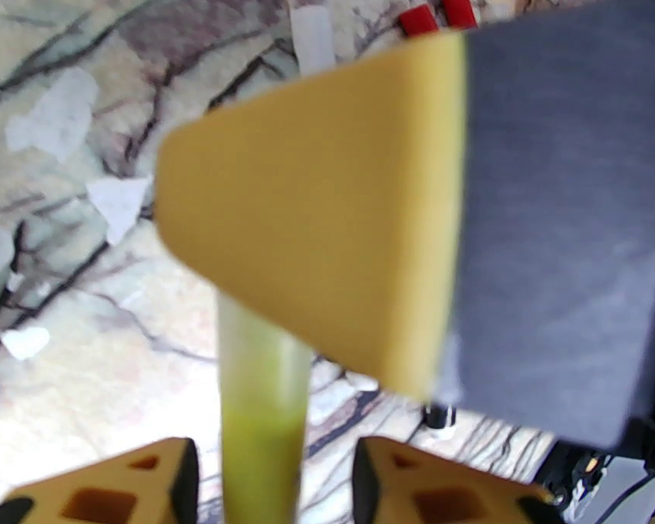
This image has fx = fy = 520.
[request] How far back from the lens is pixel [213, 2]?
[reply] Somewhere near 17.6 centimeters.
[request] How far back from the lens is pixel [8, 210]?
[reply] Somewhere near 13.6 centimeters.
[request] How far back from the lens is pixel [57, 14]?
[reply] Somewhere near 14.0 centimeters.
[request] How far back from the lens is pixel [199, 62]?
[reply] Somewhere near 17.4 centimeters.
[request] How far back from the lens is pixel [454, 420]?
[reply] Somewhere near 24.6 centimeters.
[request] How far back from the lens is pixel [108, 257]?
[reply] Somewhere near 15.7 centimeters.
